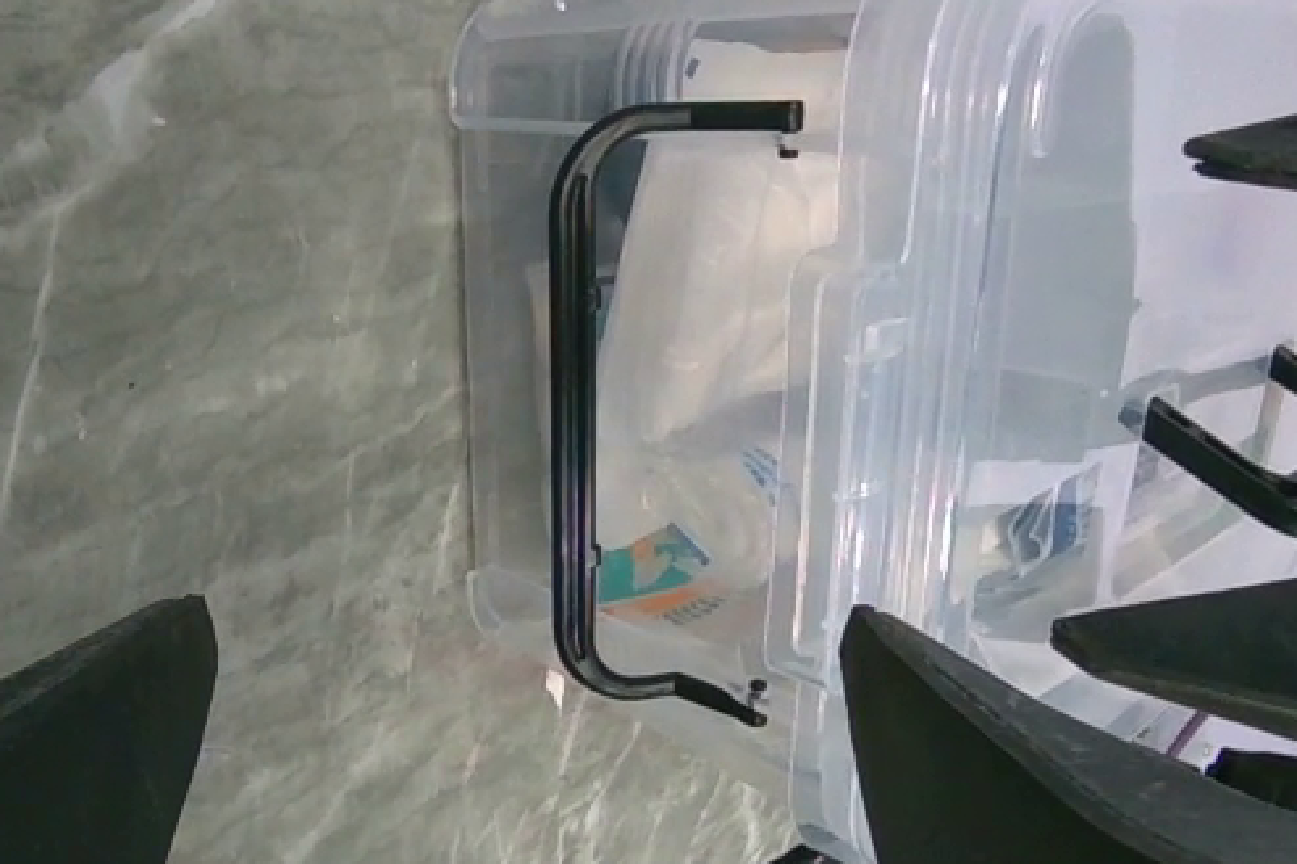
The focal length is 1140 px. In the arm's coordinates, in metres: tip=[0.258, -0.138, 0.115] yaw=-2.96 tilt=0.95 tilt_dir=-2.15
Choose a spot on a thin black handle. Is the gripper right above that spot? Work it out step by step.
Thin black handle: at (652, 119)
Going straight down, the gripper lands at: (162, 479)
Error right in the image ≈ 0.052 m
Error up in the image ≈ 0.068 m
Image right, in the arm's axes = (cos(yaw), sin(yaw)) = (cos(-2.96), sin(-2.96)) = (-0.984, -0.181)
Image up, in the arm's axes = (-sin(yaw), cos(yaw)) = (0.181, -0.984)
Move = error right × image right + error up × image up = 0.052 × (-0.984, -0.181) + 0.068 × (0.181, -0.984) = (-0.039, -0.076) m
Goal = tip + move = (0.258, -0.138) + (-0.039, -0.076) = (0.219, -0.214) m
Distance to move = √((-0.039)² + (-0.076)²) = 0.085 m
Lined up (within 0.02 m)? 0.085 ≥ 0.02, so no
